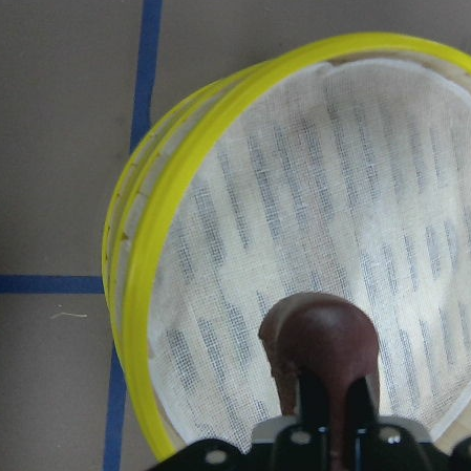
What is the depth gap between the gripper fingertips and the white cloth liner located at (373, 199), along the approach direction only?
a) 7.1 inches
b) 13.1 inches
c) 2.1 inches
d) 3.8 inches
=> d
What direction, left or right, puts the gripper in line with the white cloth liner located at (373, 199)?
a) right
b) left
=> a
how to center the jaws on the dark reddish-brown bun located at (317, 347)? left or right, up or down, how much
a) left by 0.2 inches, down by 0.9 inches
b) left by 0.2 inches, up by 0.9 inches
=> b
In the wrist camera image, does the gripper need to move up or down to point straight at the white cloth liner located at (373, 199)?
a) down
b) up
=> b
